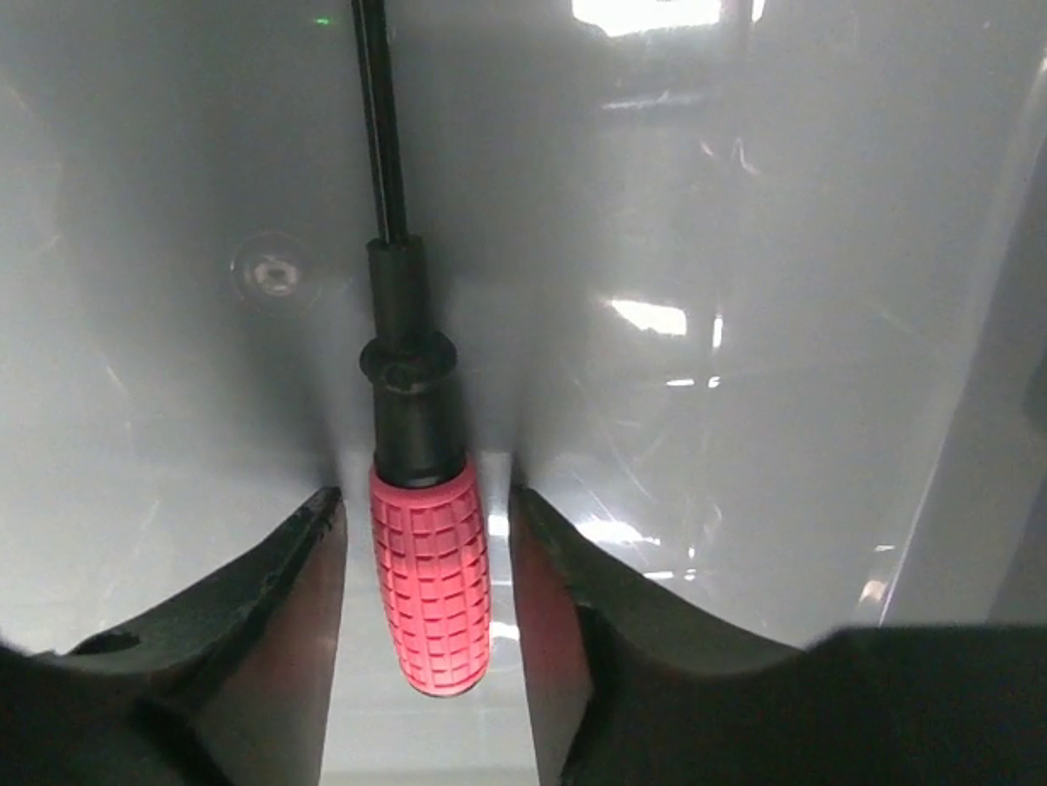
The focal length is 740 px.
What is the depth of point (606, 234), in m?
0.123
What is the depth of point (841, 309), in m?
0.130
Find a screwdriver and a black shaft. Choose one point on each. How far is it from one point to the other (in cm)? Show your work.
Screwdriver: at (432, 554), depth ≈ 13.7 cm
Black shaft: at (372, 80), depth ≈ 10.6 cm
Difference across the image ≈ 7.5 cm
Depth difference = 13.7 - 10.6 = 3.1 cm
Total distance = √(difference across the image² + depth difference²) = √(7.5² + 3.1²) = 8.1 cm
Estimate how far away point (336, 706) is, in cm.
20.0
